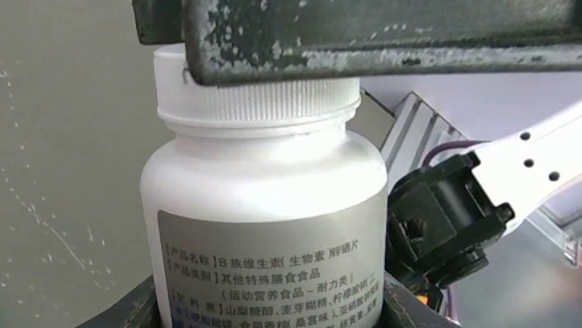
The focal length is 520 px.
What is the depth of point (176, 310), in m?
0.10
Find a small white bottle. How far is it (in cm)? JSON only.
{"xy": [265, 196], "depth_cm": 8.5}
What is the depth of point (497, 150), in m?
0.38
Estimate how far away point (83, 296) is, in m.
0.36
